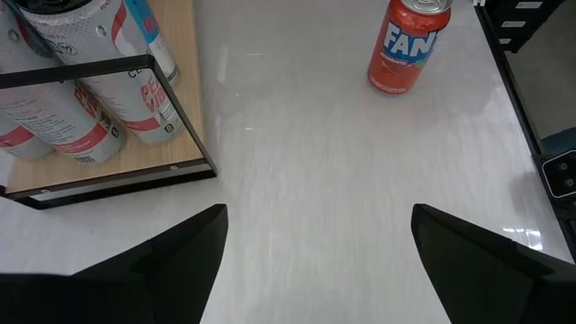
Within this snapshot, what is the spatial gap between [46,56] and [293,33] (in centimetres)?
31.7

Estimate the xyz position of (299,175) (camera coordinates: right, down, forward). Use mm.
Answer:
(10, 13, 338)

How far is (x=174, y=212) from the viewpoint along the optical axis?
320 millimetres

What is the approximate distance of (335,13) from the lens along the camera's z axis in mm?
457

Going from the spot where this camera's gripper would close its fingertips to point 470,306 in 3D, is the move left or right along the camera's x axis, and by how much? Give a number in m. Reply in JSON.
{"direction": "right", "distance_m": 0.037}

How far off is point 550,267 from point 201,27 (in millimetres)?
486

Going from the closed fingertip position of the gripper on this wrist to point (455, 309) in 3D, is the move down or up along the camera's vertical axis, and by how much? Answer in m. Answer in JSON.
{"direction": "down", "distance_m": 0.022}

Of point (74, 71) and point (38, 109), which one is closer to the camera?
point (74, 71)

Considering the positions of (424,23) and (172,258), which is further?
(424,23)

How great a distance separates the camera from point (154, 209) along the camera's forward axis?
321mm

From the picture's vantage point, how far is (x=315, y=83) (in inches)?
15.61

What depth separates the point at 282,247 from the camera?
0.304 metres

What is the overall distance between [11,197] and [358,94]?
0.401m

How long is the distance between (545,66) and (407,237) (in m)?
1.665

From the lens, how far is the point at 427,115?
374 millimetres

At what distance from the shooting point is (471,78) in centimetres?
40.0

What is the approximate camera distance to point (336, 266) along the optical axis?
0.296 meters

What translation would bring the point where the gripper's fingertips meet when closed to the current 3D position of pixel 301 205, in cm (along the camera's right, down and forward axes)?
(0.3, 2.6, 21.4)

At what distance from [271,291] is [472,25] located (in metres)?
0.480

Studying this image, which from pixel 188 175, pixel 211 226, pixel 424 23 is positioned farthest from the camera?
pixel 188 175

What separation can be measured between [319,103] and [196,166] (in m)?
0.175

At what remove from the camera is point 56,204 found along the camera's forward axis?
32.0cm

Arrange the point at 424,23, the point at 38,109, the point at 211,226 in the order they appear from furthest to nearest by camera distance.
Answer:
1. the point at 424,23
2. the point at 38,109
3. the point at 211,226

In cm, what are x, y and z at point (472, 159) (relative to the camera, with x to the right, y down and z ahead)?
(21.9, -0.6, 34.7)

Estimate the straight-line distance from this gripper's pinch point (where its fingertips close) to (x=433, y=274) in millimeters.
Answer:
43

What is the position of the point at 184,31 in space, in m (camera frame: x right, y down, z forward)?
(-0.138, -0.175, 0.379)

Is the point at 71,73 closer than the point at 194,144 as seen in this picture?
Yes
